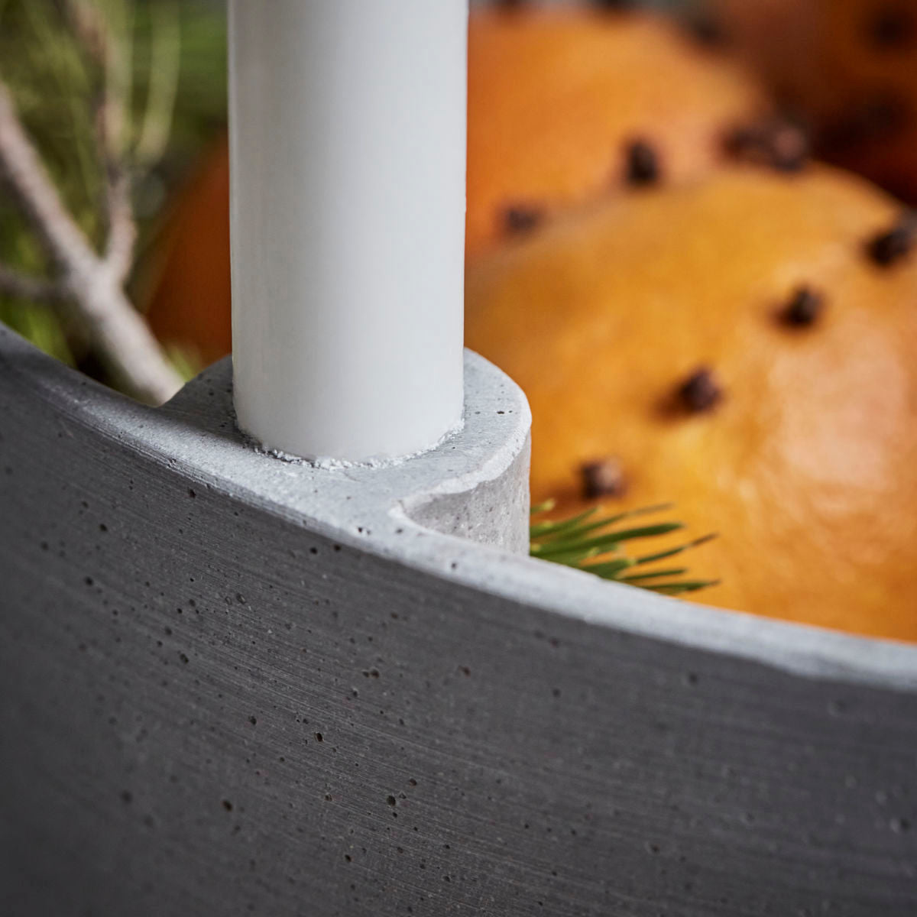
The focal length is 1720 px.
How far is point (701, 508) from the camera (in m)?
0.15
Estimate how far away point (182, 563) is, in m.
0.12
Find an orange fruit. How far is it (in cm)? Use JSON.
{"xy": [514, 140], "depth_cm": 19.8}
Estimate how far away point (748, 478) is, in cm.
15.1
